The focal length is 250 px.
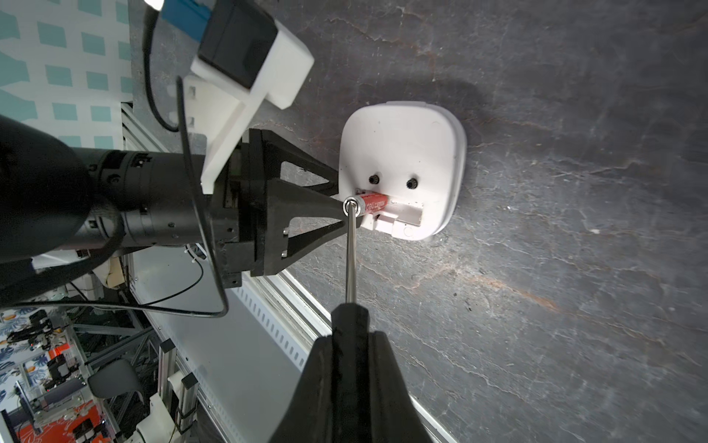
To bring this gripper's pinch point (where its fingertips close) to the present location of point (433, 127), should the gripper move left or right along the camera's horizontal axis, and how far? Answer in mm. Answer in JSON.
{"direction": "right", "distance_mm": 53}

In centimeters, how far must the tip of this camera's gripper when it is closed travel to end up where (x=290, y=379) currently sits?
36.0

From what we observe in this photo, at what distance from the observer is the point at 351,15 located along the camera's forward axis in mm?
209

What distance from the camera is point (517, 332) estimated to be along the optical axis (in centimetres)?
19.2

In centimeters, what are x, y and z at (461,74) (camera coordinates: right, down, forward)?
(8.0, -9.2, 17.5)

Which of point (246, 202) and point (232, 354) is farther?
point (232, 354)

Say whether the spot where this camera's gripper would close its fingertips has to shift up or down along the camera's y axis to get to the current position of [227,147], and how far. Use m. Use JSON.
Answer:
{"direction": "up", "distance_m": 0.084}

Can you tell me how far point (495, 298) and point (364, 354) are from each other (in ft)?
0.555

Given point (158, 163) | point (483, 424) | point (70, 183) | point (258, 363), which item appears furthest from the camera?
point (258, 363)

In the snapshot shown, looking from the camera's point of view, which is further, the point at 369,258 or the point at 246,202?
the point at 369,258

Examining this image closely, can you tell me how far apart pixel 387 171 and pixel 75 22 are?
61.5 cm

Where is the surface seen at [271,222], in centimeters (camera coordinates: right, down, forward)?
(-4.8, 0.5, 15.3)

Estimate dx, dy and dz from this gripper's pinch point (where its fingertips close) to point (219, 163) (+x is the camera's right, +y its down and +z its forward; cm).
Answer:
(-7.1, -7.7, 4.1)

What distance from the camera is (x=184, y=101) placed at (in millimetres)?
129

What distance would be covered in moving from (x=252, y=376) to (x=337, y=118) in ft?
1.504

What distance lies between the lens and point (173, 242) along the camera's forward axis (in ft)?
0.522

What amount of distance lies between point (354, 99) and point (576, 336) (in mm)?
239

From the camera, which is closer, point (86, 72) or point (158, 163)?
point (158, 163)

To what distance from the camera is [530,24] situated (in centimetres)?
15.0

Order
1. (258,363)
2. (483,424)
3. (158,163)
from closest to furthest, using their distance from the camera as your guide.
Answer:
(158,163) < (483,424) < (258,363)

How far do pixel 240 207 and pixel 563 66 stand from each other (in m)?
0.208

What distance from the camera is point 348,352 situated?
7.0cm

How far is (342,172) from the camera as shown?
208 millimetres

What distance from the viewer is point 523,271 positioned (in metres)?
0.181

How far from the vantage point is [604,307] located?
0.524 ft

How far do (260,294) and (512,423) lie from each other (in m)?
0.327

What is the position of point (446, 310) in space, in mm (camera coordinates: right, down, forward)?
(87, 79, 219)
